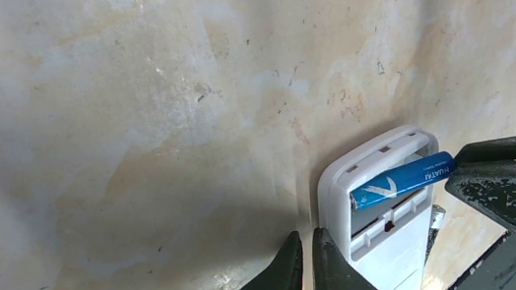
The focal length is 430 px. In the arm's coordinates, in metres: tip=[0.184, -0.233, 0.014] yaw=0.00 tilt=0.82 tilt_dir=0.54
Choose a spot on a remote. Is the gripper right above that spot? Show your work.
Remote: pixel (377, 234)
Going straight down, the gripper lands at: (300, 233)
Error right in the picture ~ 0.028 m
Error up in the picture ~ -0.006 m
Picture right, in the arm's axes = (cos(yaw), sin(yaw)) = (cos(0.00), sin(0.00)) = (1.000, 0.000)
Picture up, in the arm's axes = (-sin(yaw), cos(yaw)) = (0.000, 1.000)
Move = error right * picture right + error up * picture up = 0.028 * (1.000, 0.000) + (-0.006) * (0.000, 1.000) = (0.028, -0.006) m
New position = tip + move = (0.184, -0.233) + (0.028, -0.006) = (0.212, -0.239) m
Length of the move = sqrt(0.028**2 + (-0.006)**2) = 0.029 m
Lined up (within 0.02 m)? 0.029 >= 0.02, so no
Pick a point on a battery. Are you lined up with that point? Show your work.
Battery: pixel (401, 181)
Going straight down, the gripper lands at: (300, 233)
Error right in the picture ~ 0.032 m
Error up in the picture ~ 0.017 m
Picture right, in the arm's axes = (cos(yaw), sin(yaw)) = (cos(0.00), sin(0.00)) = (1.000, 0.000)
Picture up, in the arm's axes = (-sin(yaw), cos(yaw)) = (0.000, 1.000)
Move = error right * picture right + error up * picture up = 0.032 * (1.000, 0.000) + 0.017 * (0.000, 1.000) = (0.032, 0.017) m
New position = tip + move = (0.184, -0.233) + (0.032, 0.017) = (0.216, -0.216) m
Length of the move = sqrt(0.032**2 + 0.017**2) = 0.036 m
Lined up (within 0.02 m)? 0.036 >= 0.02, so no
